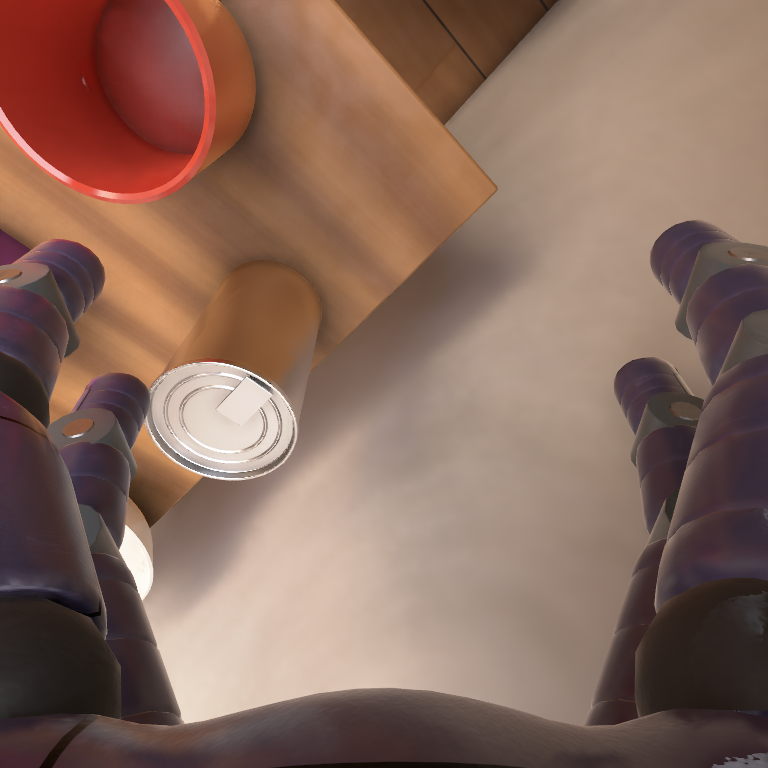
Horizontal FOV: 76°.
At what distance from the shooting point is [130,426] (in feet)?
0.486

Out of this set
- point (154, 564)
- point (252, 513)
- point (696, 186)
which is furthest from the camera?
point (154, 564)

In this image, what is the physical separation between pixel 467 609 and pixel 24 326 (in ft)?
0.667

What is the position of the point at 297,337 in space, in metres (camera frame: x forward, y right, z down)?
(0.253, -0.045, -0.024)

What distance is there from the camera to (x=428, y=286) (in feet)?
1.654

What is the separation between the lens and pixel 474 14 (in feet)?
2.817

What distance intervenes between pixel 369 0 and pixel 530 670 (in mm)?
1018

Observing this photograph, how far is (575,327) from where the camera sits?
28.6cm

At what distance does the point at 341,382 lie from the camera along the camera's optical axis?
530 mm

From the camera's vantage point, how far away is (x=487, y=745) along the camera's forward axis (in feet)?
0.100

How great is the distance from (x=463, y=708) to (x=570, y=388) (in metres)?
0.243

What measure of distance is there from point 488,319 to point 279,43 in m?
0.218

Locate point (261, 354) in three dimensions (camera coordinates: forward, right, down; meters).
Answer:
(0.217, -0.054, -0.013)

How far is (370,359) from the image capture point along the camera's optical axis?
50.5 centimetres

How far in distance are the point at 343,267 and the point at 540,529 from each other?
0.186 m

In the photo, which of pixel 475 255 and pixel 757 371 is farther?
pixel 475 255

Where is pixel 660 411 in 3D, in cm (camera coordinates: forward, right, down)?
(13.5, 7.6, 0.8)

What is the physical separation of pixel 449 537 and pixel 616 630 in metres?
0.171

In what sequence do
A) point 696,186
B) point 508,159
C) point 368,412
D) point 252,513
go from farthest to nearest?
point 508,159, point 252,513, point 368,412, point 696,186

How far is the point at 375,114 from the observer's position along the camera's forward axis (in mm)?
257

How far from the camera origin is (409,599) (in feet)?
0.841

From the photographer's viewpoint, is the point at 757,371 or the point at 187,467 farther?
the point at 187,467

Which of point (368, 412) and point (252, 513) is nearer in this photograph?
point (368, 412)
